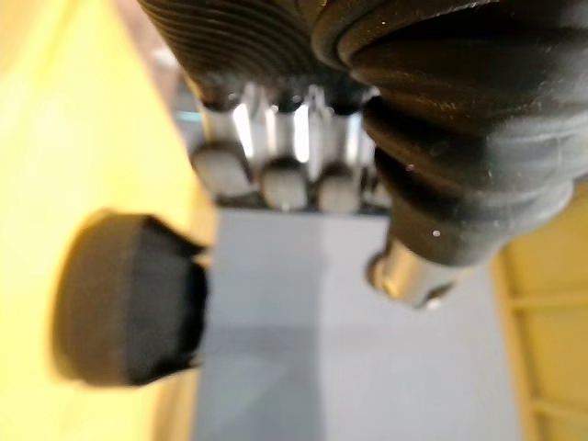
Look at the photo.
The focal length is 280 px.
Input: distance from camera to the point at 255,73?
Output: Approximately 8.6 cm.
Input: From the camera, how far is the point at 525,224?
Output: I'd say 6.2 cm.
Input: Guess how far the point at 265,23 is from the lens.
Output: About 6.8 cm from the camera.
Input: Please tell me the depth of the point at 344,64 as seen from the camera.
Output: It's roughly 6.8 cm from the lens.
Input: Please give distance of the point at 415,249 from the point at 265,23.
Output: 7.1 cm
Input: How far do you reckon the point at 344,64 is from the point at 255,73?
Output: It comes to 3.2 cm.
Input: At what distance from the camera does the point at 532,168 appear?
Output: About 4.9 cm.
